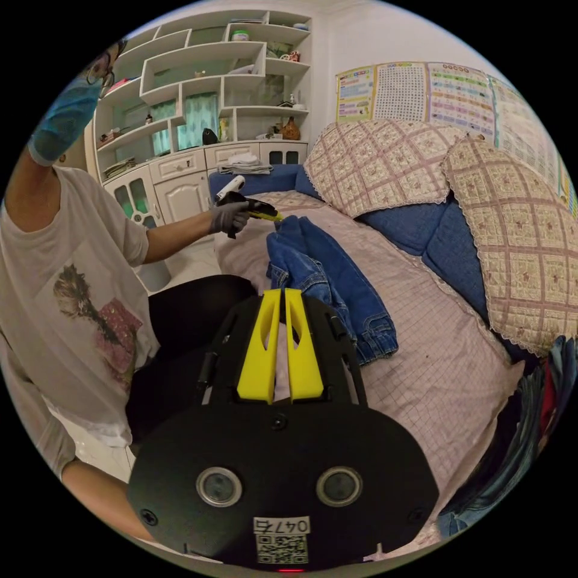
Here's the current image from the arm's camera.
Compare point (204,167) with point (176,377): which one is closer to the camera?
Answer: Point (176,377)
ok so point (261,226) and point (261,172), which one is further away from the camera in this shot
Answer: Point (261,172)
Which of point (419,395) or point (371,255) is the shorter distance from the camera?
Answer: Point (419,395)
